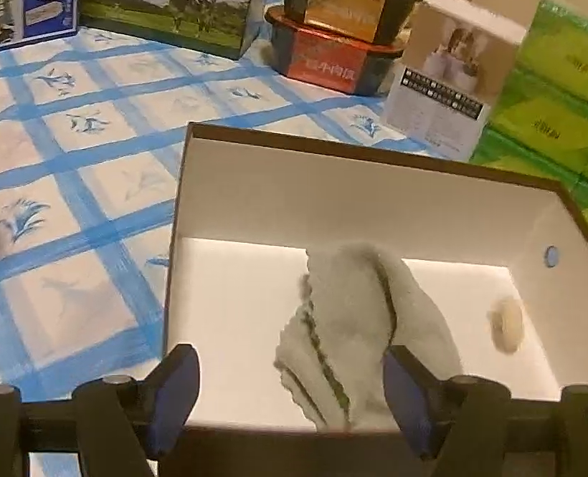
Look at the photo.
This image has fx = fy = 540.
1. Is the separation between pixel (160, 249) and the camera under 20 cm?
no
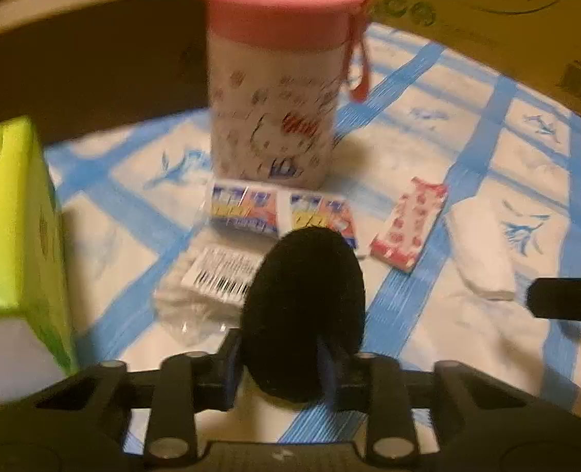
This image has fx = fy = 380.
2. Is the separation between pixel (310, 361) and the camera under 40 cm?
yes
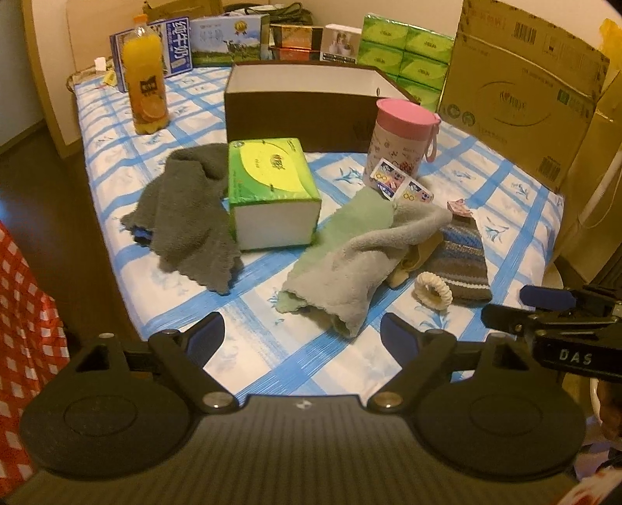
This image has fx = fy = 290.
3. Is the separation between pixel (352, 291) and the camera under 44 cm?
yes
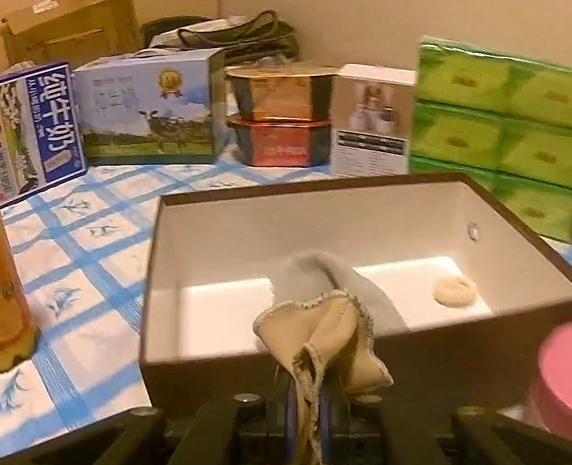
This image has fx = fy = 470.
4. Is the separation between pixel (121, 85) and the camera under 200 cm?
yes
